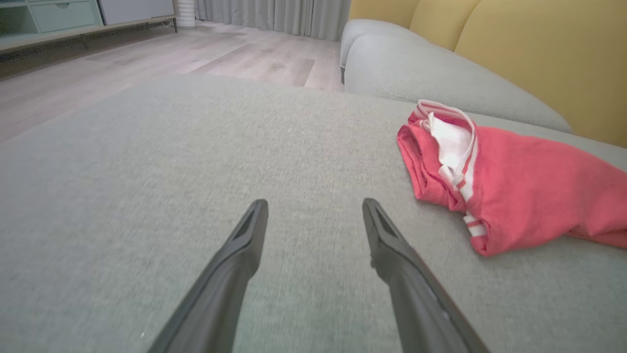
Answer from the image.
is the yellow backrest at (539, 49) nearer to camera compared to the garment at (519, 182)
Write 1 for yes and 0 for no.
0
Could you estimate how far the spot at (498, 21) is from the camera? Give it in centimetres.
103.5 centimetres
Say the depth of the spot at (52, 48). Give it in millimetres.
1580 millimetres
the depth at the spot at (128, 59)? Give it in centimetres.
155.2 centimetres
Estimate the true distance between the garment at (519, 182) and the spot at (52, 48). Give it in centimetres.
265.7 centimetres
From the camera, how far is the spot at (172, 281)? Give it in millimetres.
131 millimetres
